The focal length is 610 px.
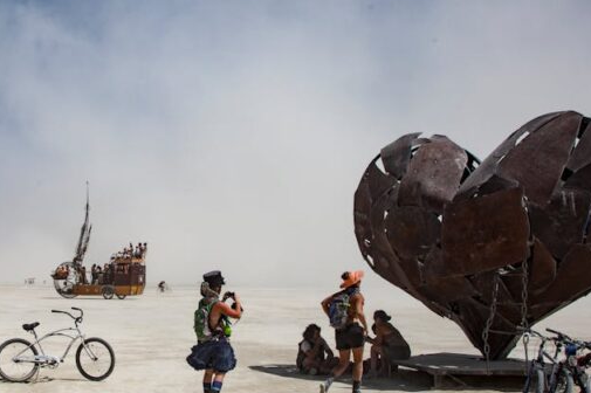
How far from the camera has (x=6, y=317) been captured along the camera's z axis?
21.7 m

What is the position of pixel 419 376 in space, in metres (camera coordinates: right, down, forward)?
(2.36, 3.57, 12.75)

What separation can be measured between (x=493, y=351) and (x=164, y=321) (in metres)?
13.9

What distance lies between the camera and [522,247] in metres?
10.9

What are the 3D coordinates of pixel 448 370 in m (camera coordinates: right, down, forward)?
(2.59, 3.06, 11.37)

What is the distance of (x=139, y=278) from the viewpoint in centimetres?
4237

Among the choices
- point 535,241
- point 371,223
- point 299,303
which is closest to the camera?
point 535,241

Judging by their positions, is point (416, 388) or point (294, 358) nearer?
point (416, 388)

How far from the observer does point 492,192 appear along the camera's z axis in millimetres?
11137

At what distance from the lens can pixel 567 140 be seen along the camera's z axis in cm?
1140

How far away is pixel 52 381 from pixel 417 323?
19918mm

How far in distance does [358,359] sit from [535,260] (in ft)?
11.8

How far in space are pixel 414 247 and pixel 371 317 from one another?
1826 cm

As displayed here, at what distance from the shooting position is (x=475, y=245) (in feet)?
36.8

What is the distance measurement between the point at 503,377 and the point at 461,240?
3072mm

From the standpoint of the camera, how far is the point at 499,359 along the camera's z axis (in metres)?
12.6

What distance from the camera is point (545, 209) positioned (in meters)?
11.2

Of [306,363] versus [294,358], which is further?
[294,358]

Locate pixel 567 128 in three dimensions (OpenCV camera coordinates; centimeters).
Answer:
(457, -118, 1158)

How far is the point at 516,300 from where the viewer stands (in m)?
11.7

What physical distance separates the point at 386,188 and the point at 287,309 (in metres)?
22.3

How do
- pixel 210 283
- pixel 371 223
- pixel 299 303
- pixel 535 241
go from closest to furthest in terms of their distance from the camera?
pixel 210 283 → pixel 535 241 → pixel 371 223 → pixel 299 303
